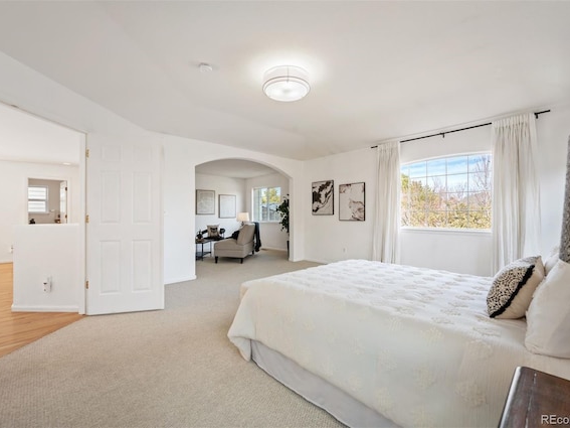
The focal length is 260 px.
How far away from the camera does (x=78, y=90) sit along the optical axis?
2773mm

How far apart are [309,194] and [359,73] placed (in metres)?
4.07

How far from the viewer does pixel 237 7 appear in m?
1.77

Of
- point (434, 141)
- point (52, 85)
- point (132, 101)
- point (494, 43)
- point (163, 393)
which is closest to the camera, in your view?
point (163, 393)

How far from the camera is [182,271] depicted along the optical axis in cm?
468

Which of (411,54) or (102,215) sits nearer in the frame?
(411,54)

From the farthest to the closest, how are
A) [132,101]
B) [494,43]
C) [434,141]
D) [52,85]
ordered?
[434,141] → [132,101] → [52,85] → [494,43]

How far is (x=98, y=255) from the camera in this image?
311 centimetres

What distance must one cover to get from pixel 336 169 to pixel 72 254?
4.91 m

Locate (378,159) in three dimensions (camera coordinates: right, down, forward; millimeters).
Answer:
(1821, -1058, 5051)

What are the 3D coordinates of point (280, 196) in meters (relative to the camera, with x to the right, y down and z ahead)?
(-0.13, -0.57, 8.56)

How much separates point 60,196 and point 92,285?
688 centimetres

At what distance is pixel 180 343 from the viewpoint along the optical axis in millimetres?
2371

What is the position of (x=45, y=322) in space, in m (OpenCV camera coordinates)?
(-2.66, 1.21, 2.88)

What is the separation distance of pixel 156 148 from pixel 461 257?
4.77 meters

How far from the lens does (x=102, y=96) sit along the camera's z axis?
292 centimetres

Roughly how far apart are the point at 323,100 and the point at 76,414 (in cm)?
356

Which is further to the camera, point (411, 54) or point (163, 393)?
point (411, 54)

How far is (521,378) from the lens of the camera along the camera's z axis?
76 cm

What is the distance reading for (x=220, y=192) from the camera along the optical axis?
8894mm

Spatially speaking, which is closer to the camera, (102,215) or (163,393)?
(163,393)

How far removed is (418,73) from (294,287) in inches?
95.5

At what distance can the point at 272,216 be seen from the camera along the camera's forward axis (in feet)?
28.9
